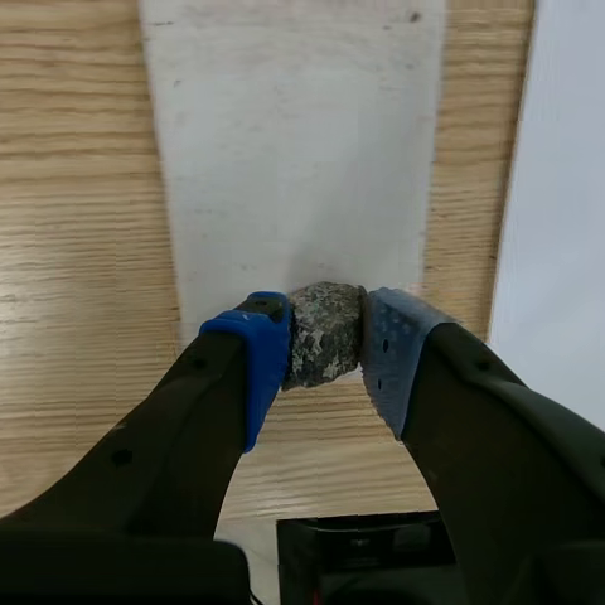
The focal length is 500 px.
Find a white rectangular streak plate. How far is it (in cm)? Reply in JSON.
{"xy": [290, 153], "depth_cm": 10.6}
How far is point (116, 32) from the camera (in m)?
0.11
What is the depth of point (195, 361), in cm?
10.5
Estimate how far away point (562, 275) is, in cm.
13.5
